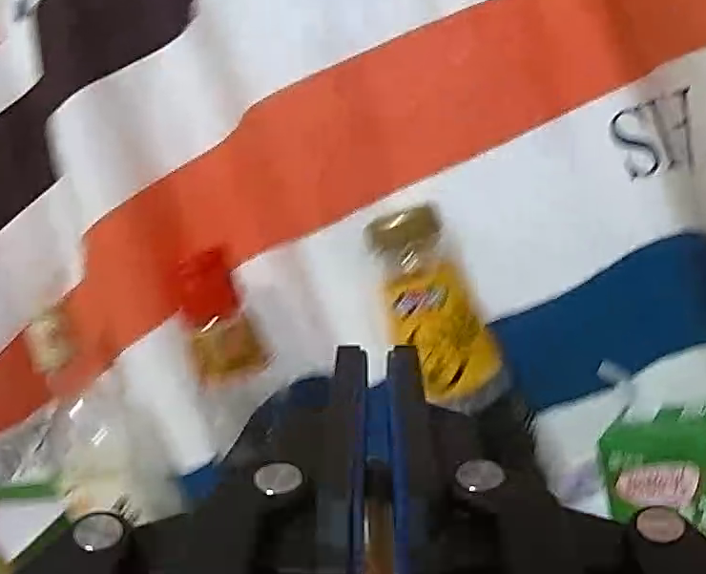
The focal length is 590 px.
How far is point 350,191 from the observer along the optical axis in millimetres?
257

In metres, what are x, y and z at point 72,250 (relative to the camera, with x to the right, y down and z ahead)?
(-0.187, -0.020, 0.357)

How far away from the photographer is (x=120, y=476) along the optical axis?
283 millimetres

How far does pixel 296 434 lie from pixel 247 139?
20.0 centimetres

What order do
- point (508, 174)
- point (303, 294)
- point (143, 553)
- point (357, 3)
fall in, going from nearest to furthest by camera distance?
point (143, 553), point (357, 3), point (508, 174), point (303, 294)

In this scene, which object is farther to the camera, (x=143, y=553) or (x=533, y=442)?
(x=533, y=442)

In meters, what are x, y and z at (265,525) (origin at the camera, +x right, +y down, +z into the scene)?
(-0.012, 0.034, 0.078)

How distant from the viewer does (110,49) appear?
28.0cm

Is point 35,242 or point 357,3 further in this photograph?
point 35,242

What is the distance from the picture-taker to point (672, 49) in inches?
6.72

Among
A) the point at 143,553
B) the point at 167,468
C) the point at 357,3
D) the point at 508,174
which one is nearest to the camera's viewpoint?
the point at 143,553

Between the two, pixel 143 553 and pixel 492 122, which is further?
pixel 492 122

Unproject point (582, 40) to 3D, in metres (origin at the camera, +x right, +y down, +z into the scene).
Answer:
(0.109, -0.114, 0.242)

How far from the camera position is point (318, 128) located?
0.825 ft

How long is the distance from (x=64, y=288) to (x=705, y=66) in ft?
1.26

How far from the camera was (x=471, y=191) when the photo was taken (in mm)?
259

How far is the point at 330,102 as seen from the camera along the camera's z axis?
0.25 m

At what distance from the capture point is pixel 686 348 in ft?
0.87

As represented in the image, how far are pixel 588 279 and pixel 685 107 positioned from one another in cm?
10.9

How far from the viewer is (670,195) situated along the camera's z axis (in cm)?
24.7

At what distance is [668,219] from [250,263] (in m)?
0.22

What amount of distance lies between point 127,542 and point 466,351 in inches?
7.22

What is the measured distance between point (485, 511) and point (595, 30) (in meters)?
0.24
